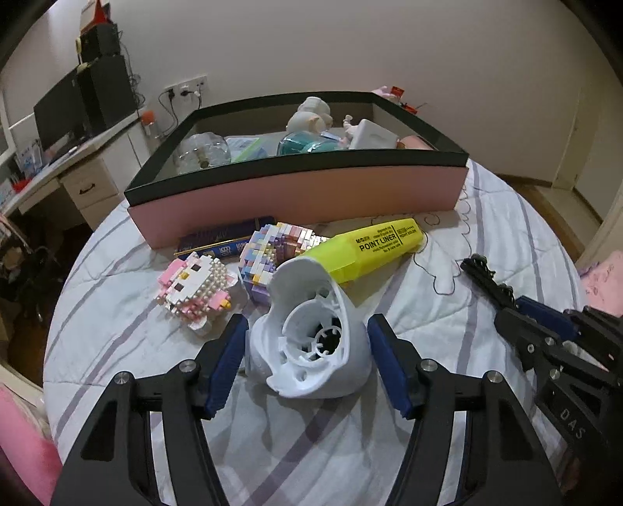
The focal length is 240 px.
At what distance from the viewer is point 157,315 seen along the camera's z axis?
0.133m

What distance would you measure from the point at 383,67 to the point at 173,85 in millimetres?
1129

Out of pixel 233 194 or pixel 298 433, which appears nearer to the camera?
pixel 298 433

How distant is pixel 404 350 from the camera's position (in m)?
0.081

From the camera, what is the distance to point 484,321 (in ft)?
0.388

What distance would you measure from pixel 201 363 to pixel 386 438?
0.089 metres

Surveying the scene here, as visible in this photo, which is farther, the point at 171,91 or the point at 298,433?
the point at 171,91

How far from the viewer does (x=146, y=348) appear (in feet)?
0.384

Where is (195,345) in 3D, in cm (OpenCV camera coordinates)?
(-6.3, 5.1, 12.1)

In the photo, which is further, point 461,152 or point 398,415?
point 461,152

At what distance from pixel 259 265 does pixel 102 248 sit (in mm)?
187

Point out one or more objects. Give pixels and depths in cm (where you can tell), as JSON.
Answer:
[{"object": "yellow highlighter", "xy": [374, 249], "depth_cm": 13.1}, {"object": "clip", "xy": [487, 280], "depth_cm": 12.9}, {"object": "dark blue flat box", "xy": [218, 241], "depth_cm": 15.9}, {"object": "monitor", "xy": [58, 113]}, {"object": "white plastic plug-in housing", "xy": [312, 343], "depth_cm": 9.6}]

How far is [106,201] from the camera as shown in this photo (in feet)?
2.475

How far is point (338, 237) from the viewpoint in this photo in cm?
12.7

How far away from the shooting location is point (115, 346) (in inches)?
4.53

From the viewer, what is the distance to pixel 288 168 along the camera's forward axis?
0.481ft

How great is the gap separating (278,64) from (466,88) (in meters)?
1.208

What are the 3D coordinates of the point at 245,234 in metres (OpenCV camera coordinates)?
(-0.041, -0.015, 0.162)
